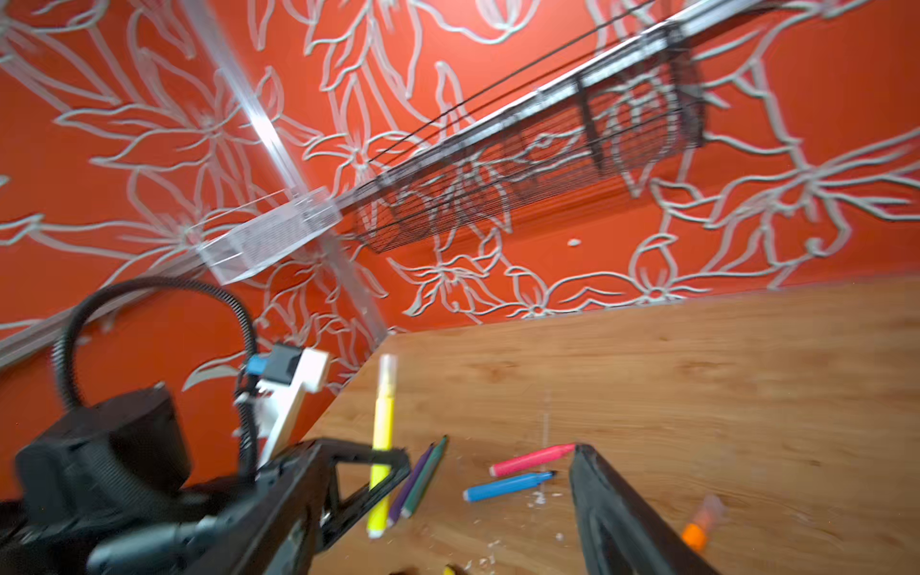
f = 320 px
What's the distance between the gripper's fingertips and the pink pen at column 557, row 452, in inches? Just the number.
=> 15.5
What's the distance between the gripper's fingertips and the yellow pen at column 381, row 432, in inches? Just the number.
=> 8.0
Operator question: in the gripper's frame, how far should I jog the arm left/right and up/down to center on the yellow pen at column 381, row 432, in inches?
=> left: 2.2, down: 5.8
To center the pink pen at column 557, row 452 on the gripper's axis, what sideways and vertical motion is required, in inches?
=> right: 5.7, down: 11.6
